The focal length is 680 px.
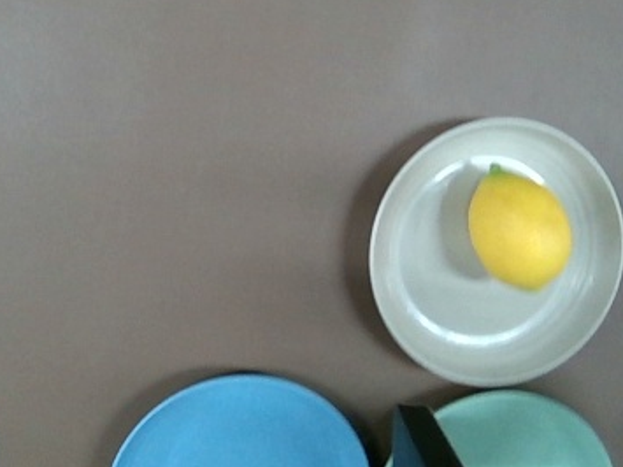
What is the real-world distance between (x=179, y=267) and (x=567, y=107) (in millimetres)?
319

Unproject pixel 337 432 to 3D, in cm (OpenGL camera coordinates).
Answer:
(1.8, -14.7, -52.3)

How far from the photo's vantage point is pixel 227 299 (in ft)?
1.66

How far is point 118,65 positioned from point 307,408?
0.938 ft

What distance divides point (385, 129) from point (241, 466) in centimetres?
27.5

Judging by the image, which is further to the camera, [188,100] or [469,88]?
[469,88]

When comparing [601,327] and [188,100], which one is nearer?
[188,100]

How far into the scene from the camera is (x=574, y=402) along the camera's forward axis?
0.57 meters

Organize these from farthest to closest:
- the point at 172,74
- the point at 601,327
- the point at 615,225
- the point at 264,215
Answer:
the point at 601,327, the point at 615,225, the point at 264,215, the point at 172,74

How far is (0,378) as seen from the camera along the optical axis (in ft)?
1.57

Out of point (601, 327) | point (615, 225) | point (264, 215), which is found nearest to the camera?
point (264, 215)

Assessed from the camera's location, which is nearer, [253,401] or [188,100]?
[188,100]

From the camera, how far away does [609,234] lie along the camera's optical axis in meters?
0.54

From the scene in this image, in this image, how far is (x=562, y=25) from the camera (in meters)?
0.53

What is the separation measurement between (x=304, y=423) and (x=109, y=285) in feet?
0.59

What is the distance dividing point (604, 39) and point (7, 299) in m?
0.49

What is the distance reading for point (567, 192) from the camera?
529 millimetres

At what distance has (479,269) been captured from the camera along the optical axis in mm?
532

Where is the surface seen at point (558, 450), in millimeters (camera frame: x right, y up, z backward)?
(191, -168, -567)

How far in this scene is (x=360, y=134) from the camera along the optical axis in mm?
506

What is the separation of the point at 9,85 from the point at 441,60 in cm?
31.3

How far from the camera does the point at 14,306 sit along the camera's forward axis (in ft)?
1.55

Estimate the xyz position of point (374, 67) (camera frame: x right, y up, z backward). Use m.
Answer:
(0.046, 0.122, -0.501)
